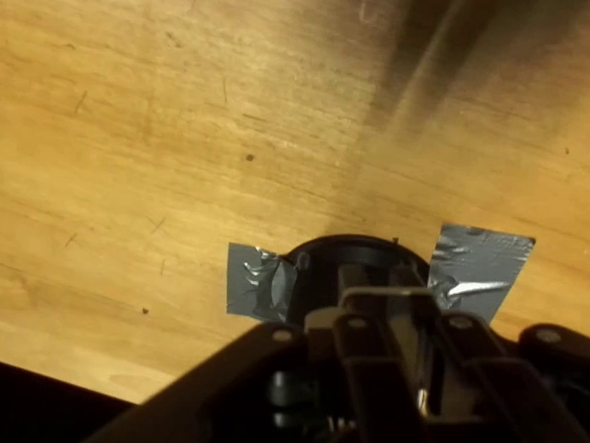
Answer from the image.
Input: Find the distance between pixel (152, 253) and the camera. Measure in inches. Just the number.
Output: 13.2
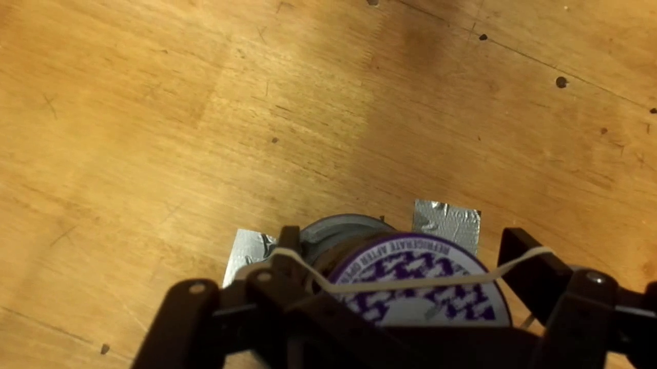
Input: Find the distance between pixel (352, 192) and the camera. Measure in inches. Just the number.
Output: 10.1
